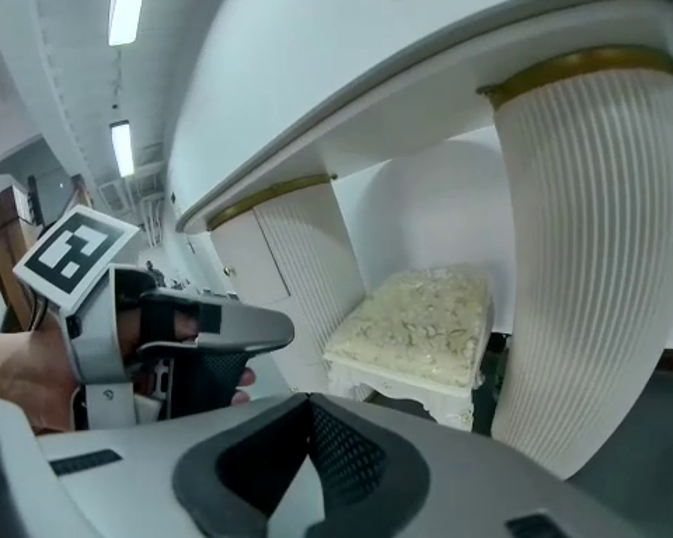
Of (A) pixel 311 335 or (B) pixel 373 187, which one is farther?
(B) pixel 373 187

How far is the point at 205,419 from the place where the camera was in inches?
2.32

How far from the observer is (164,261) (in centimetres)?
413.3

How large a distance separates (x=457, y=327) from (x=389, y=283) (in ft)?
0.811

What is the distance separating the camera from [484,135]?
0.485 metres

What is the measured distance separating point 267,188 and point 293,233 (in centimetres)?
11.8

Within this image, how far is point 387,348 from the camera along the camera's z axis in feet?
1.000

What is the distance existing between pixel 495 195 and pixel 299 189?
542mm

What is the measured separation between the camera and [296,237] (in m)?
0.493

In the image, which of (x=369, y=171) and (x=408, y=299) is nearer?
(x=408, y=299)

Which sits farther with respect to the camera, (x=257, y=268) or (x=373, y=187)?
(x=373, y=187)

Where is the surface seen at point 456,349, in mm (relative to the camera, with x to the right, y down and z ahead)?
(167, 107, 262)

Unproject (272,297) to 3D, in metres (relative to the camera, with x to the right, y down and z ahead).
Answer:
(-0.159, 0.070, 0.508)

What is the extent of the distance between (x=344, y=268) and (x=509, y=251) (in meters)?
0.500

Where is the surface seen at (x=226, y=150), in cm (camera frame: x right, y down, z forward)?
(-76.7, -87.6, 132.5)

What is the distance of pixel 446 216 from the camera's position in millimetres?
648

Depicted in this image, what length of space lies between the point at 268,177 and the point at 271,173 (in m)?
0.024

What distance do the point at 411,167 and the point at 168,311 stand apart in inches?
29.52

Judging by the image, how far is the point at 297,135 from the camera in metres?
0.252

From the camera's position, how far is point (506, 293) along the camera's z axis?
0.591 meters

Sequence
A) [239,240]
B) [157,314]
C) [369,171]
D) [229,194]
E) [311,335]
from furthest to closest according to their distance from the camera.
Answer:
[369,171] → [311,335] → [239,240] → [229,194] → [157,314]

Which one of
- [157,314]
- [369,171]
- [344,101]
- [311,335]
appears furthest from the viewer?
[369,171]

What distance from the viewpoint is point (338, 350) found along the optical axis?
34.9 centimetres
